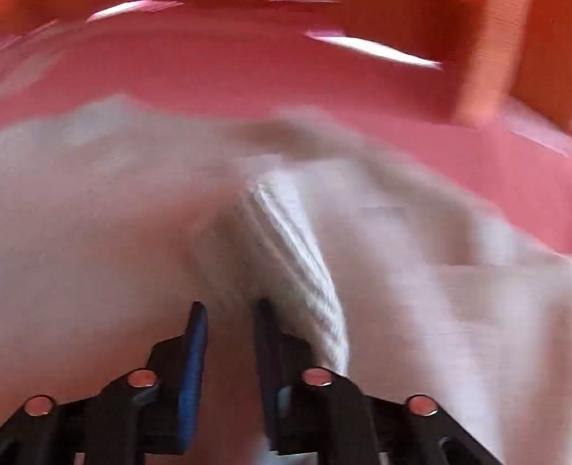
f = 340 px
From where the camera sits, does the garment at 57,233 lie nearer than pixel 436,385?
Answer: No
